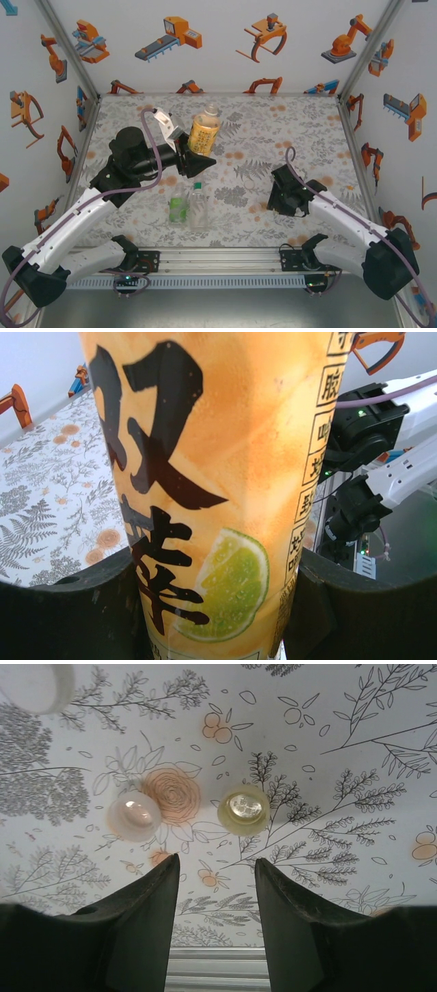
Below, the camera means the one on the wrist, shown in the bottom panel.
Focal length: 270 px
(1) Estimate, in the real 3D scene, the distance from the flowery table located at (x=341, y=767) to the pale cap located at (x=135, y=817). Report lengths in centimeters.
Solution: Roughly 13.2 centimeters.
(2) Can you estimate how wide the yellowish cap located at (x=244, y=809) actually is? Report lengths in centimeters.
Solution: Roughly 3.1 centimeters.
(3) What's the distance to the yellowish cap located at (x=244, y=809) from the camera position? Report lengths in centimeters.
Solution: Roughly 15.9 centimeters.
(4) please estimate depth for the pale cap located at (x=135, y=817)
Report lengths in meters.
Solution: Roughly 0.183 meters.
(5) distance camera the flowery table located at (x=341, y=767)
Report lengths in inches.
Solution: Roughly 5.6 inches.
